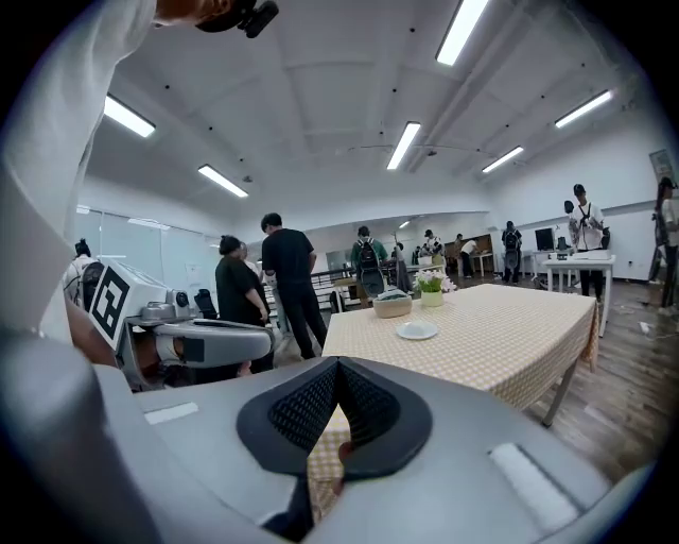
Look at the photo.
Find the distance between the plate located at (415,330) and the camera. About 20.8 in.
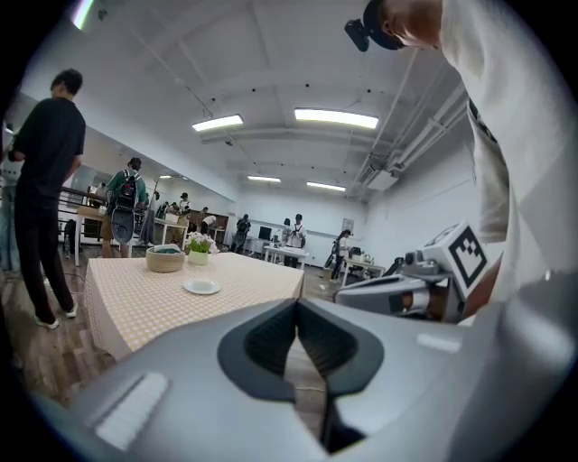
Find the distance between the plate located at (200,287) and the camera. About 18.2 in.
